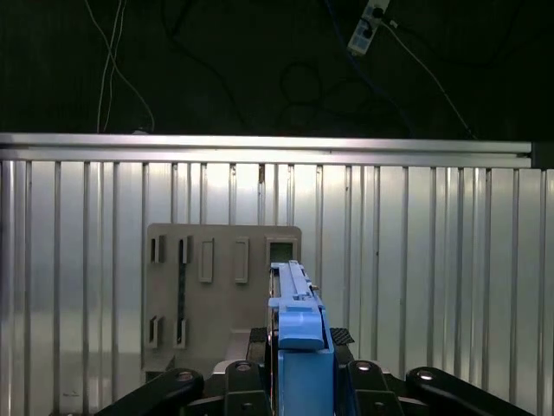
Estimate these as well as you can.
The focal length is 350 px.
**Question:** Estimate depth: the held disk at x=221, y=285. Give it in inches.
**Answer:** It's 18.2 in away.

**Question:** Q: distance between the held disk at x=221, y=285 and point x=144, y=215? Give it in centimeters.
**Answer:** I get 14.3 cm.

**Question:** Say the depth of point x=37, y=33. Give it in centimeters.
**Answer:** Approximately 128.4 cm.

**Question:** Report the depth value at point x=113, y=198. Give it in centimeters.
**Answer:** Close to 46.8 cm.

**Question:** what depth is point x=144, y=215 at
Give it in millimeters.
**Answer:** That's 471 mm.

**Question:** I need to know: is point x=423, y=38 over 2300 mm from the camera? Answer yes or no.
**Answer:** No.

